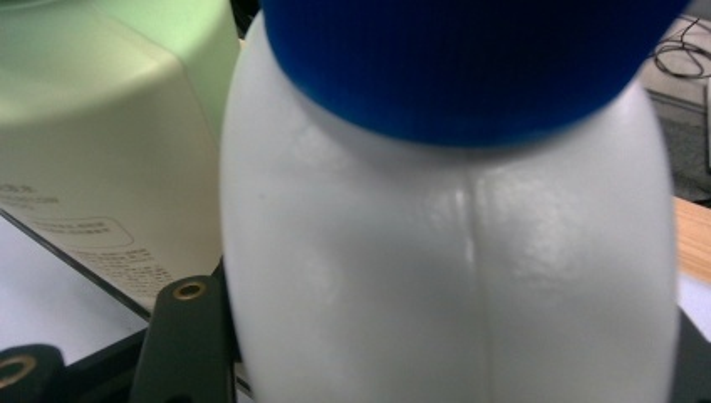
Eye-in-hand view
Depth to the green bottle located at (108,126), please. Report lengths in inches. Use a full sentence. The distance from the camera to the green bottle located at (108,126) is 3 inches.
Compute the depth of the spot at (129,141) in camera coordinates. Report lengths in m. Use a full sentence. The range from the camera to the spot at (129,141) is 0.08 meters.
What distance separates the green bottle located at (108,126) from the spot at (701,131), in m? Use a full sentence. Taking depth into account, the green bottle located at (108,126) and the spot at (701,131) are 1.70 meters apart.
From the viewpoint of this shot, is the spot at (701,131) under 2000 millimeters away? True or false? True.
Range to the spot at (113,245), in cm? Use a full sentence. From the lens, the spot at (113,245) is about 10 centimeters away.
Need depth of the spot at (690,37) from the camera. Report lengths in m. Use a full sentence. In this image, the depth of the spot at (690,37) is roughly 1.52 meters.
